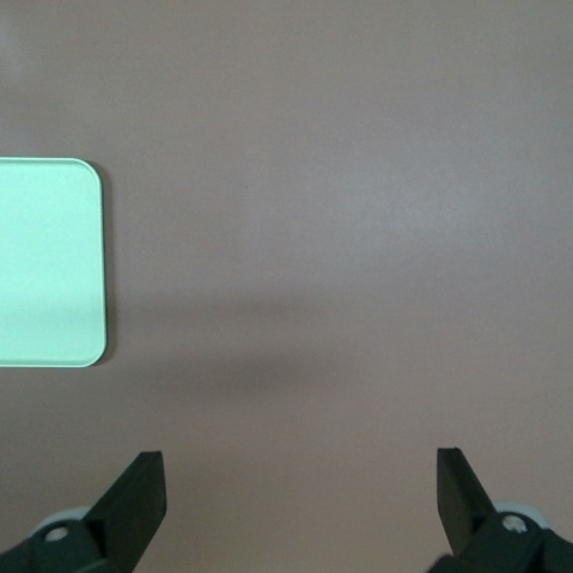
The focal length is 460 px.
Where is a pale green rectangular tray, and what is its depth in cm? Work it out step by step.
Pixel: (24, 217)
Opposite edges: (26, 158), (26, 365)
Apparent size = 365 − 158 = 207 px
Real size ≈ 26.5 cm
Depth = focal length × real size / apparent size = 460 × 26.5 / 207 = 58.9 cm
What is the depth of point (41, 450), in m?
0.61
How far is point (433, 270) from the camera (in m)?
0.59
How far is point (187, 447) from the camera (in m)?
0.61
